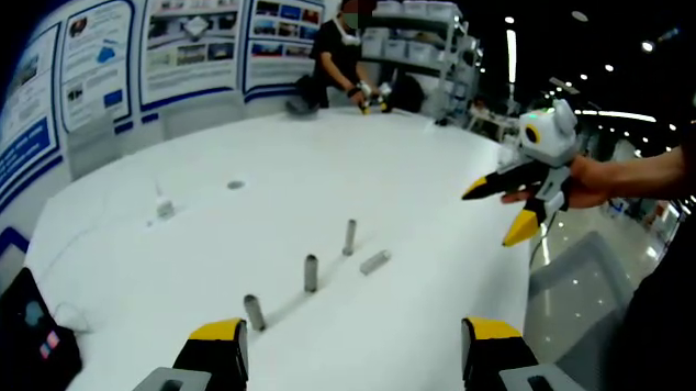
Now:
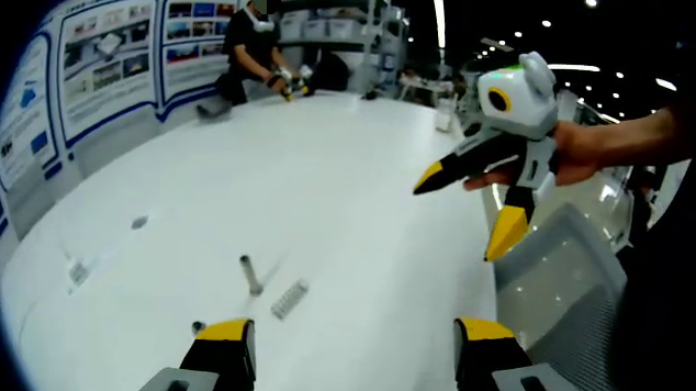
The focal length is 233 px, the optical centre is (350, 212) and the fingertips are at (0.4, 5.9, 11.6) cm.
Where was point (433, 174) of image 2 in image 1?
[478, 185]
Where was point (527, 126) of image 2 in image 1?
[550, 156]
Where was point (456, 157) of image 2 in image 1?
[497, 175]
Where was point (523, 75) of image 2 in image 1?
[551, 116]
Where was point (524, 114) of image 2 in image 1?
[548, 147]
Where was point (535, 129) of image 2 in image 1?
[555, 158]
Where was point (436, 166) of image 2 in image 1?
[481, 180]
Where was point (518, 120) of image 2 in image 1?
[544, 151]
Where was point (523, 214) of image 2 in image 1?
[533, 217]
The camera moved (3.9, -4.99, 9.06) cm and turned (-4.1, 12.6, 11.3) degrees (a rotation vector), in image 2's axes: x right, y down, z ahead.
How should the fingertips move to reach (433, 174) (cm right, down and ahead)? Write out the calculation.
Same point in image 1: (478, 185)
Lens distortion: too large to triangulate
Depth by eye ≈ 25.1 cm
Right of the camera ≈ 9.4 cm
Down from the camera ≈ -4.4 cm
From the fingertips = (right, down, depth) − fingertips = (9.4, -4.4, 25.1) − (0.4, 5.9, 11.6) = (9.0, -10.3, 13.5) cm
Between the fingers? no
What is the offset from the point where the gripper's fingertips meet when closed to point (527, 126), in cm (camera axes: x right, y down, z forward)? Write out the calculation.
Same point in image 1: (550, 156)
Lens distortion: too large to triangulate
Depth by eye ≈ 15.7 cm
Right of the camera ≈ 16.2 cm
Down from the camera ≈ -7.9 cm
From the fingertips = (right, down, depth) − fingertips = (16.2, -7.9, 15.7) − (0.4, 5.9, 11.6) = (15.8, -13.8, 4.1) cm
Between the fingers? no
